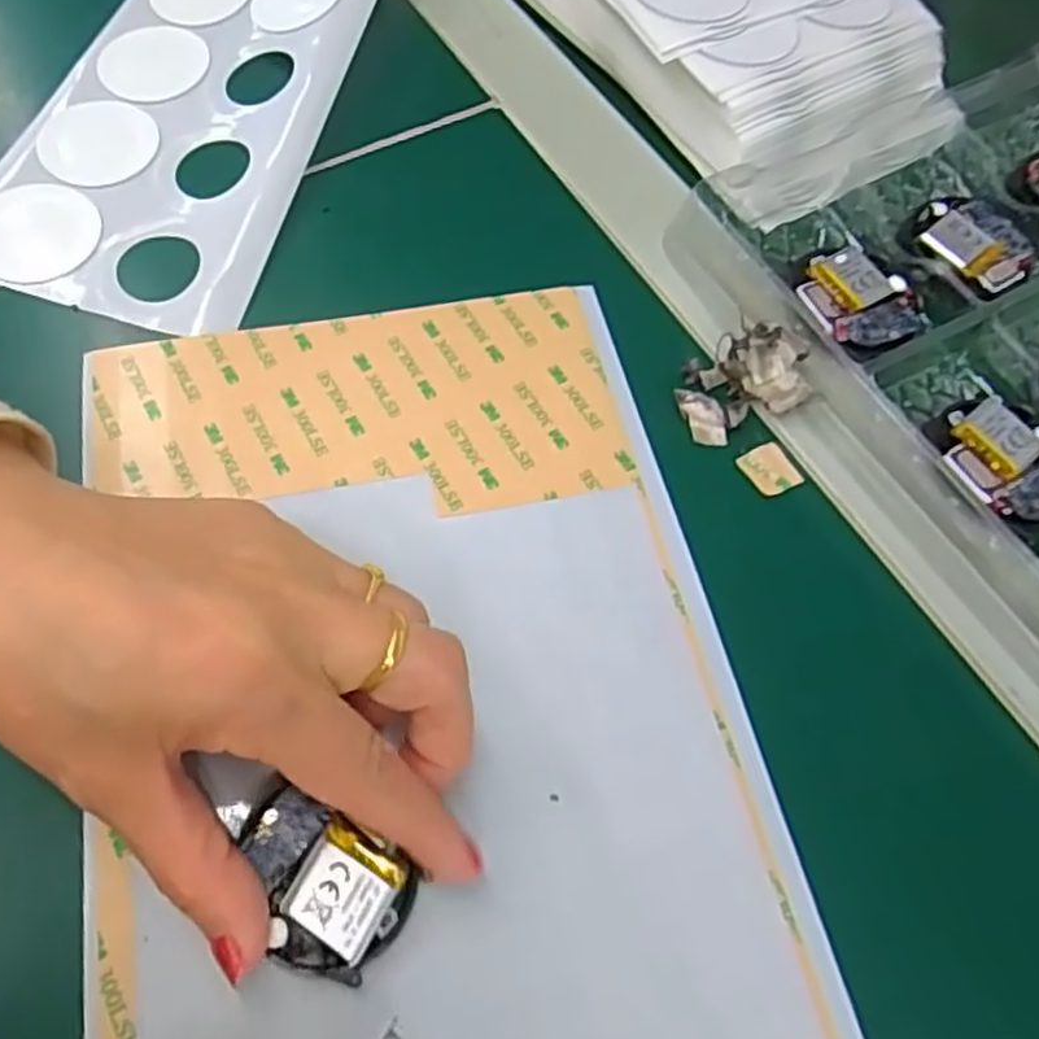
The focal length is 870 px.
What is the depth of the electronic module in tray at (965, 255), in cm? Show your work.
Edge pixels: (919, 211), (1023, 282)
Real size ≈ 4.4 cm
Size in the image = √((1023 − 919)² + (282 − 211)²) = 126 px
Depth = focal length × real size ÷ size in the image = 870 × 4.4 ÷ 126 = 30.4 cm
